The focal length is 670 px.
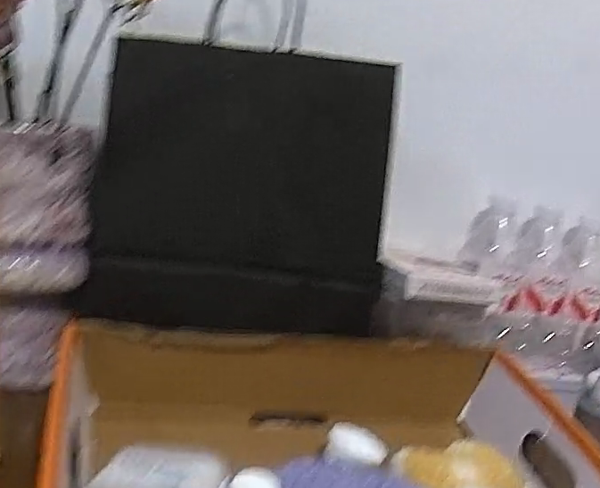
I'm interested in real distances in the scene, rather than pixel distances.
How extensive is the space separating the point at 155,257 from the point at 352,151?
0.196 metres

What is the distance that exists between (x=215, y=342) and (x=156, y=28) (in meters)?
0.361

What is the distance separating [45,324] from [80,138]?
0.169m

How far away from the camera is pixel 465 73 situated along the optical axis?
2.333 feet

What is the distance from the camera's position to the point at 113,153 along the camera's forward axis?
1.813 feet

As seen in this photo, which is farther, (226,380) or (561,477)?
(226,380)

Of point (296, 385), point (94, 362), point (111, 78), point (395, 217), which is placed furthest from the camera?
point (395, 217)

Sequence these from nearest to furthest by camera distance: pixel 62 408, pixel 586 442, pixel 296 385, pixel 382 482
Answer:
pixel 62 408, pixel 382 482, pixel 586 442, pixel 296 385

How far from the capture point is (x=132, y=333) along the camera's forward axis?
432 millimetres

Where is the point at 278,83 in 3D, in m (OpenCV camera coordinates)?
(-0.015, -0.141, 0.571)

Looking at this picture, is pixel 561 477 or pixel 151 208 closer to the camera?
pixel 561 477

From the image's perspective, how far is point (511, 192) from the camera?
738 millimetres

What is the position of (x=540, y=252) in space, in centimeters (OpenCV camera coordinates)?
(27.6, -0.1, 72.8)

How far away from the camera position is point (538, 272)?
28.11 inches

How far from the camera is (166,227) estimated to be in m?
0.567

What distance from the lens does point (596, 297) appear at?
71.8 centimetres

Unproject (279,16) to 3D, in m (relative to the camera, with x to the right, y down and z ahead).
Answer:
(-0.014, -0.240, 0.669)

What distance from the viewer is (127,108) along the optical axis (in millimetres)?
551

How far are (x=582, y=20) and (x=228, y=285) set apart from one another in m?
0.545

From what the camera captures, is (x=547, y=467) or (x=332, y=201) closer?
(x=547, y=467)

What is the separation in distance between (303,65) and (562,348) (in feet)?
1.401

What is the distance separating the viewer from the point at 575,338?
0.724 m

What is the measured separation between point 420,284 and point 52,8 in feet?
1.451
